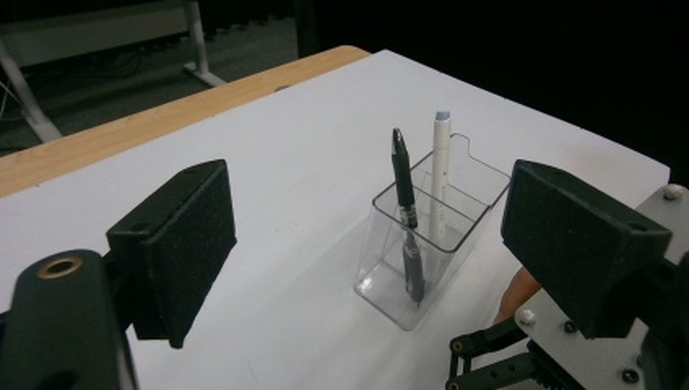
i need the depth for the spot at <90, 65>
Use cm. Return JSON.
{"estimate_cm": 193.4}
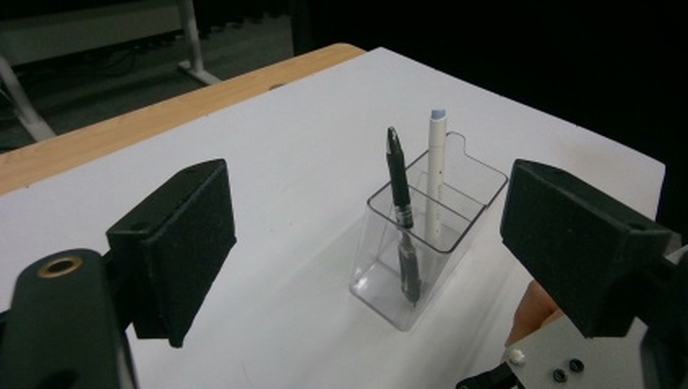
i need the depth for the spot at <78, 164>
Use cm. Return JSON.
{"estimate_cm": 39.8}
